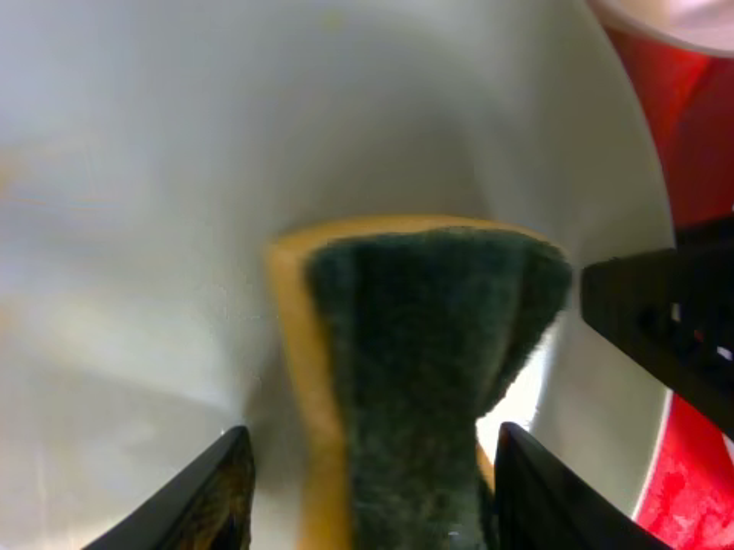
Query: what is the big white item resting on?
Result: The white item is on a red surface.
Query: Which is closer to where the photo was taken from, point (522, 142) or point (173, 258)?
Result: Point (173, 258)
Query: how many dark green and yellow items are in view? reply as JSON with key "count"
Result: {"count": 1}
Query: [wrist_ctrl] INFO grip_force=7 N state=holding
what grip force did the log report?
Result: The log reported a grip force of 7 N.
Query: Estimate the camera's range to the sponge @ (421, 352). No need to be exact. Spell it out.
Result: Three inches
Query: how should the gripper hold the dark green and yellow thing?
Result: gently, by its sides
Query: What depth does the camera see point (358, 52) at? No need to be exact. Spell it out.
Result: Four inches
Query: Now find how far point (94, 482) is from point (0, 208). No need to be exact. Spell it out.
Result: Two inches
